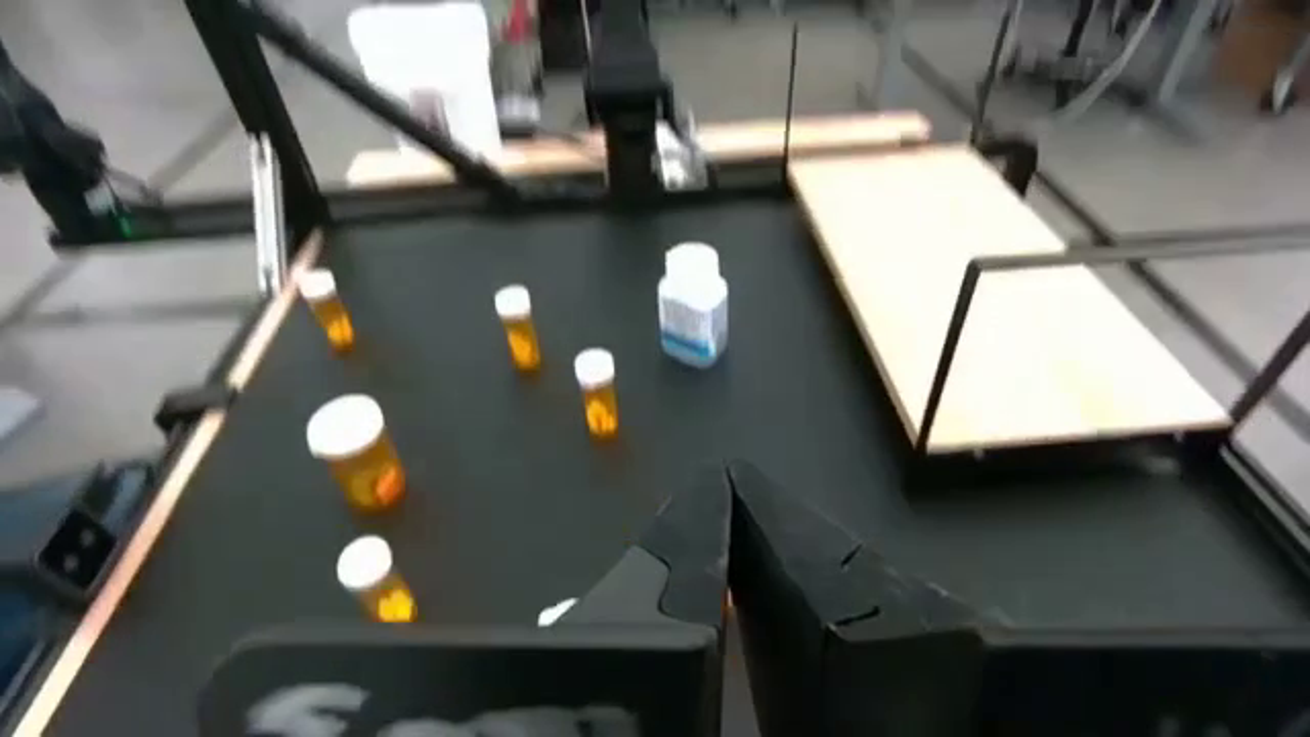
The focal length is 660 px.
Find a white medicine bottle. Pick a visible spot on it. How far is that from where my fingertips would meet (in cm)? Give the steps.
Where the fingertips would meet: at (721, 483), depth ≈ 10.9 cm
White medicine bottle: at (692, 287), depth ≈ 49.6 cm
Forward = object depth − fingertip depth = 49.6 − 10.9 = 38.7 cm
Right of the fingertips ≈ 1.6 cm
Down from the fingertips ≈ -8.0 cm
Straight-line distance = √(forward² + right² + down²) = √(38.7² + 1.6² + (-8.0)²) = 39.6 cm
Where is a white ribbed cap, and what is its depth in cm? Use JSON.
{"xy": [594, 365], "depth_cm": 45.2}
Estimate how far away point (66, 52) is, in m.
3.531
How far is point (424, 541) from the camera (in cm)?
42.6
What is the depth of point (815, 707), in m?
0.063
